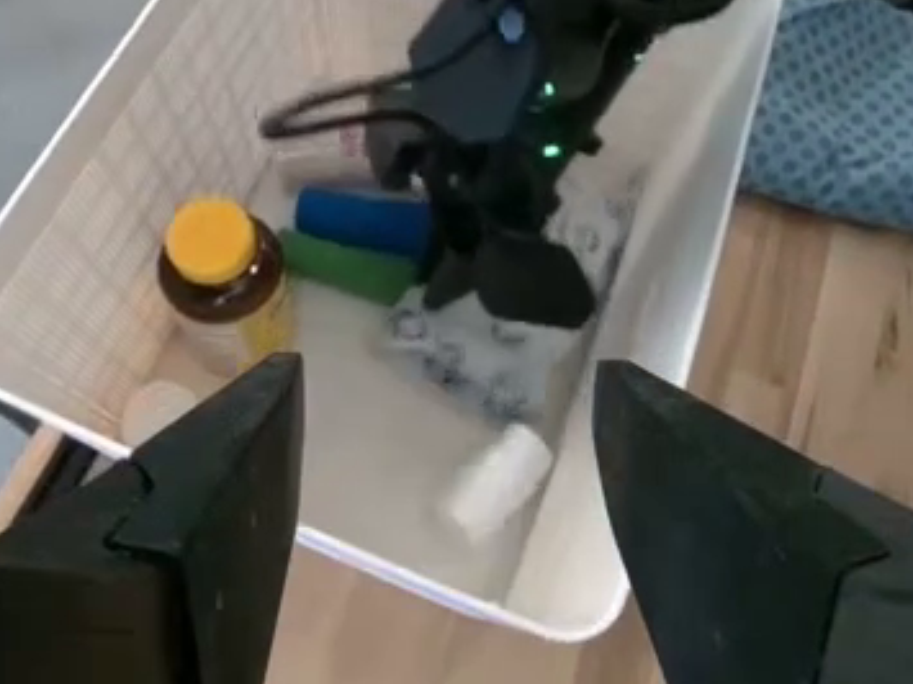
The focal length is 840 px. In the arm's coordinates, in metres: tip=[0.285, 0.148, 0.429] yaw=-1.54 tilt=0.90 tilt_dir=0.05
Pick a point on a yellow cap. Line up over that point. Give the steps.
Yellow cap: at (207, 237)
Going straight down, the gripper lands at: (422, 679)
Gap right in the image ≈ -0.115 m
Gap up in the image ≈ 0.206 m
Image right, in the arm's axes = (cos(yaw), sin(yaw)) = (cos(-1.54), sin(-1.54)) = (0.031, -1.000)
Image up, in the arm's axes = (-sin(yaw), cos(yaw)) = (1.000, 0.031)
Move = gap right · image right + gap up · image up = -0.115 · (0.031, -1.000) + 0.206 · (1.000, 0.031) = (0.202, 0.121) m
Target = tip + move = (0.285, 0.148) + (0.202, 0.121) = (0.487, 0.269) m
Length of the move = √(0.202² + 0.121²) = 0.235 m
Already lined up (within 0.02 m)? 0.235 ≥ 0.02, so no
